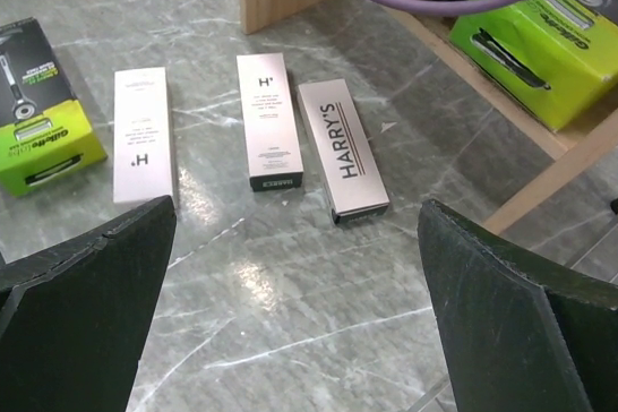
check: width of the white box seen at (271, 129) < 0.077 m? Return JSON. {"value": true}
